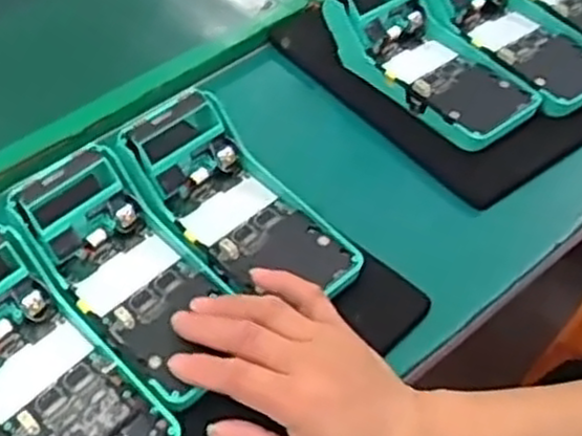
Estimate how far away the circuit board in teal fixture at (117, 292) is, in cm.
47.0
